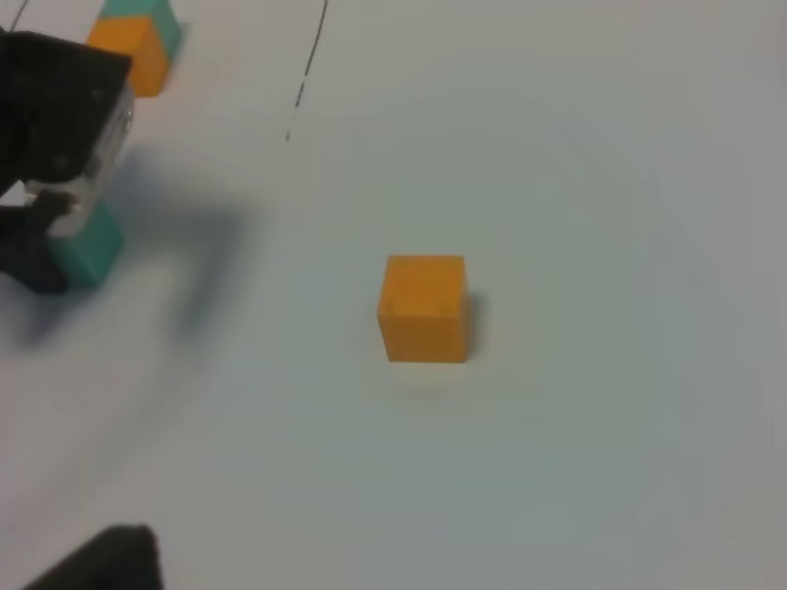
How far forward is the orange cube, measured from the fingertips along where the gripper points?
=> Around 11.3 inches.
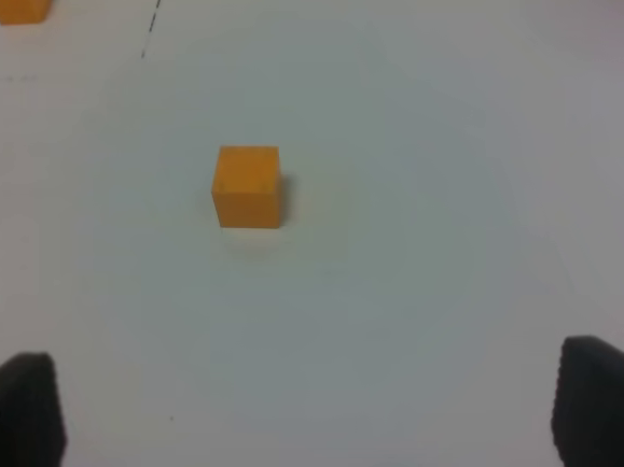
How far forward is the orange block, measured from the fingertips along where the gripper points?
=> Around 11.3 inches.
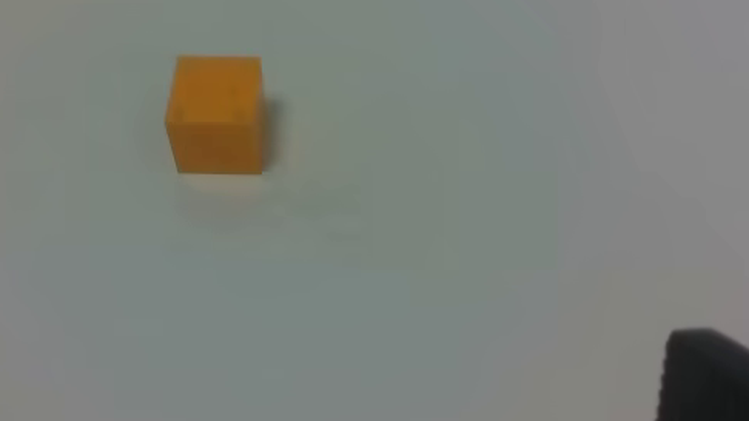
How far forward is the orange cube, measured from the fingertips along where the gripper points?
=> Around 11.3 inches.
